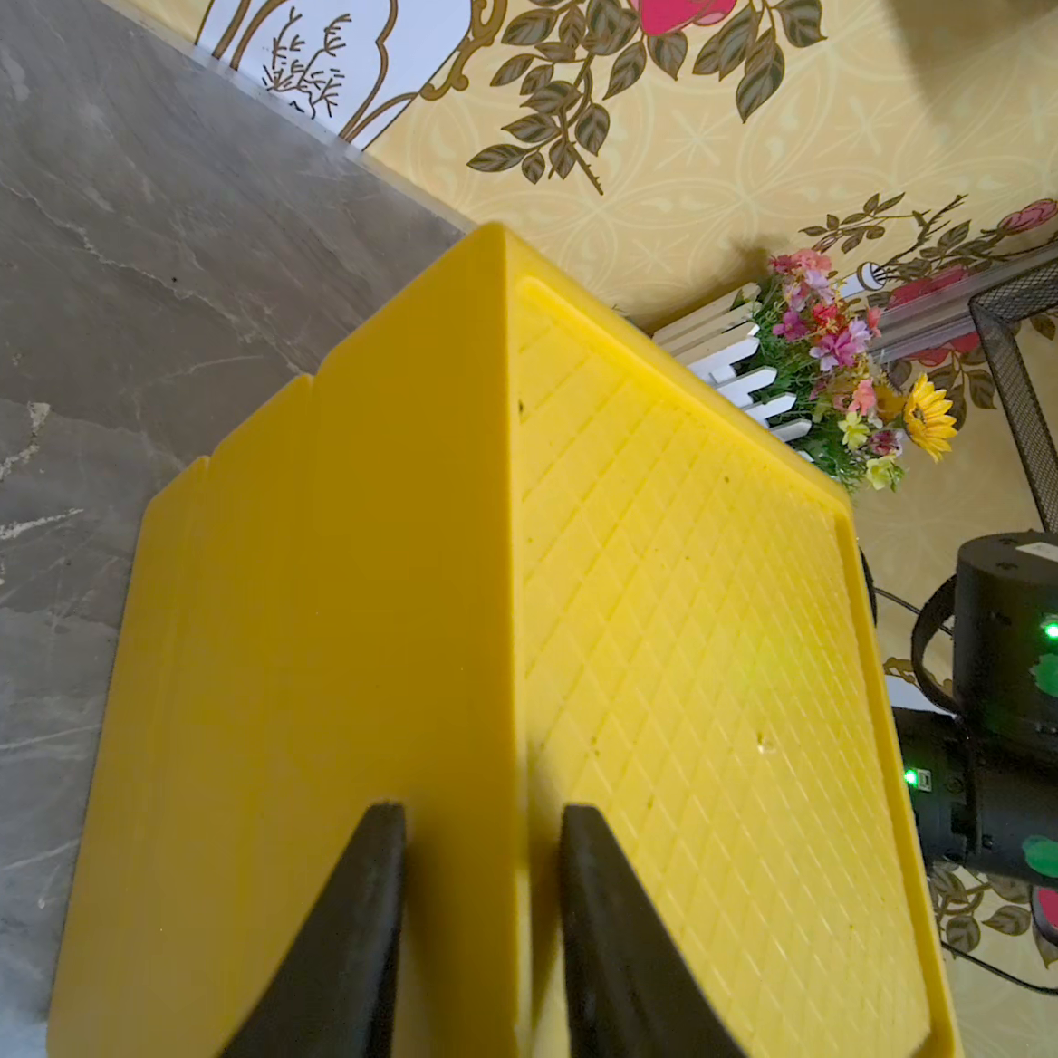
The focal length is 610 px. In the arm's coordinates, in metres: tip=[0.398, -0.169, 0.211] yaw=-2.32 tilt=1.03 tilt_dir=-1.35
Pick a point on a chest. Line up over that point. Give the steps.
Chest: pixel (349, 583)
Going straight down, the gripper lands at: (111, 767)
Error right in the picture ≈ -0.009 m (measured in the arm's xy plane; from this camera angle, the point appears right of the landing spot)
Error up in the picture ≈ 0.041 m
Picture right, in the arm's axes = (cos(yaw), sin(yaw)) = (cos(-2.32), sin(-2.32)) = (-0.681, -0.732)
Picture up, in the arm's axes = (-sin(yaw), cos(yaw)) = (0.732, -0.681)
Move = error right × picture right + error up × picture up = -0.009 × (-0.681, -0.732) + 0.041 × (0.732, -0.681) = (0.036, -0.021) m
New position = tip + move = (0.398, -0.169) + (0.036, -0.021) = (0.434, -0.190) m
Length of the move = √(0.036² + (-0.021)²) = 0.042 m
Lined up already (within 0.02 m)? 0.042 ≥ 0.02, so no
